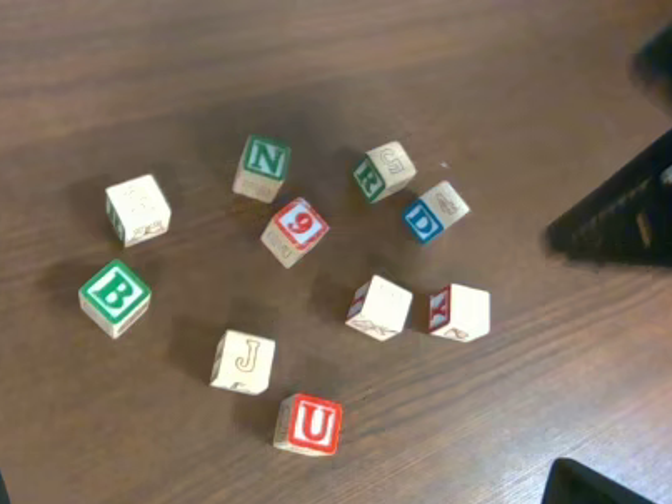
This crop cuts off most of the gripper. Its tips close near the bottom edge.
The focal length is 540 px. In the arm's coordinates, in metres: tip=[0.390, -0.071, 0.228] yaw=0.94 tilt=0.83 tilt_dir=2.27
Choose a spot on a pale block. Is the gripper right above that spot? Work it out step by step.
Pale block: at (239, 369)
Spot straight below the gripper: (172, 495)
Offset right in the image ~ 0.031 m
Offset up in the image ~ 0.070 m
Image right, in the arm's axes = (cos(yaw), sin(yaw)) = (cos(0.94), sin(0.94)) = (0.590, 0.808)
Image up, in the arm's axes = (-sin(yaw), cos(yaw)) = (-0.808, 0.590)
Move = offset right * image right + offset up * image up = 0.031 * (0.590, 0.808) + 0.070 * (-0.808, 0.590) = (-0.038, 0.066) m
Goal = tip + move = (0.390, -0.071) + (-0.038, 0.066) = (0.352, -0.005) m
Distance to move = sqrt((-0.038)**2 + 0.066**2) = 0.076 m
Lined up (within 0.02 m)? 0.076 >= 0.02, so no
